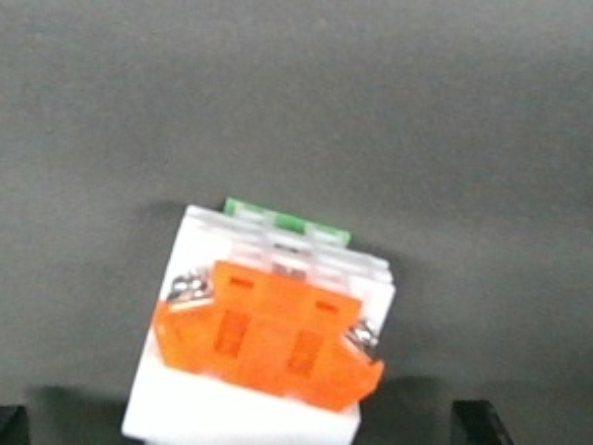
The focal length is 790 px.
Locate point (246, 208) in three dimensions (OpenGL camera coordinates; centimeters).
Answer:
(-0.9, 0.3, -14.2)

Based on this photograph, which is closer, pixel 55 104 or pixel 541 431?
pixel 55 104

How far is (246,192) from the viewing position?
0.473 feet

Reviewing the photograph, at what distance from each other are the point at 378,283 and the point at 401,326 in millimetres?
28

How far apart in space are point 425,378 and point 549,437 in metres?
0.029

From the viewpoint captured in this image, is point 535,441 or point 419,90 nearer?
point 419,90

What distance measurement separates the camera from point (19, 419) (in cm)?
15.0

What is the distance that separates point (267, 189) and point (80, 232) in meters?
0.036

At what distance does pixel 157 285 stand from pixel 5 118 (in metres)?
0.041

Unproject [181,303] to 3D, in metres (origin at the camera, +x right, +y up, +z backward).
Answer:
(-0.018, -0.012, -0.123)

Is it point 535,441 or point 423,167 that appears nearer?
point 423,167

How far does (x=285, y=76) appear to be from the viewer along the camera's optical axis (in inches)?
5.38

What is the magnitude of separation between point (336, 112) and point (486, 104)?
27 mm

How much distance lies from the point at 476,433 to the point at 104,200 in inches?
3.09

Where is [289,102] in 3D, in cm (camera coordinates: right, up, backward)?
(-0.1, 2.1, -13.8)

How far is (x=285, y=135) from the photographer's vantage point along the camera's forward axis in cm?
14.0

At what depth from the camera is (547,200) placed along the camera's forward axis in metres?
0.145

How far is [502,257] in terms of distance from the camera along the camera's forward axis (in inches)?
5.88

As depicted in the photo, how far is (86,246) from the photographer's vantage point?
14.8 cm

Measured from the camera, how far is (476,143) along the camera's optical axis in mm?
141

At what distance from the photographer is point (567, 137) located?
0.141 metres
